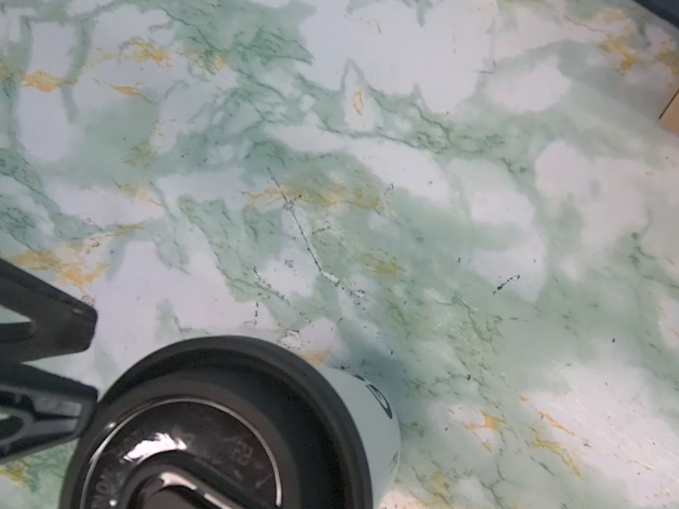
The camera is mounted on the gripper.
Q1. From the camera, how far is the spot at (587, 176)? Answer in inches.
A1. 8.8 inches from the camera.

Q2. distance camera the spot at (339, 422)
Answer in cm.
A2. Roughly 13.5 centimeters.

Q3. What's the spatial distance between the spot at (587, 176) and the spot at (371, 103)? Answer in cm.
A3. About 11.5 centimeters apart.

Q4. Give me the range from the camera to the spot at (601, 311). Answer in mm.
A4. 211 millimeters from the camera.

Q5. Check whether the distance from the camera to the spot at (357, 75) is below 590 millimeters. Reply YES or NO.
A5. YES

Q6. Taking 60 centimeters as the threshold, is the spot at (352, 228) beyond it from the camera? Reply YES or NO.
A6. NO

